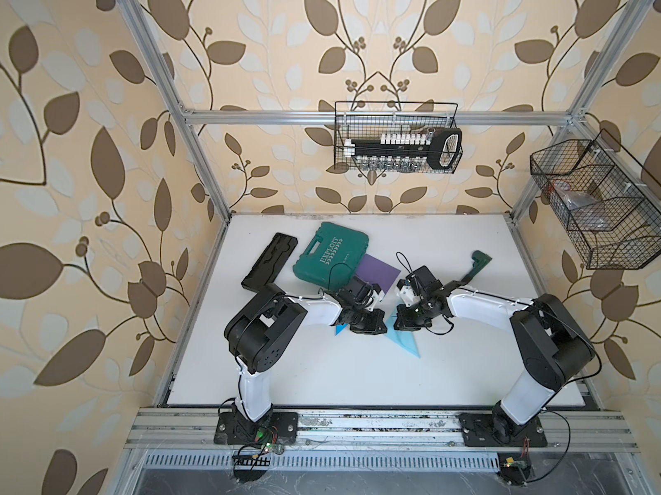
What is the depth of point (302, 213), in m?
1.26
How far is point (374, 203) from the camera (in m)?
1.23
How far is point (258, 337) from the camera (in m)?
0.50
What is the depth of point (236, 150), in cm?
105.7
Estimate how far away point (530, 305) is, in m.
0.52
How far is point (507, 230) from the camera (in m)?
1.18
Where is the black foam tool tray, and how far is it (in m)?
(264, 273), 1.036 m
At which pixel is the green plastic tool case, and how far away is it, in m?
(332, 258), 1.036 m
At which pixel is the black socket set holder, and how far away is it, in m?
(438, 148), 0.856 m
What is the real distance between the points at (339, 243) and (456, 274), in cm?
41.3
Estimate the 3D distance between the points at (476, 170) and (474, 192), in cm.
10.3
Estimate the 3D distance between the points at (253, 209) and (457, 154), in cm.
82.2
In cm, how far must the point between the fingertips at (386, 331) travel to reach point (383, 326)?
2.5
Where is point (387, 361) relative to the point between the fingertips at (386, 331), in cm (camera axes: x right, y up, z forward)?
0.1, -8.6, -1.1
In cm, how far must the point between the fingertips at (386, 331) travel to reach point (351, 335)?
11.0
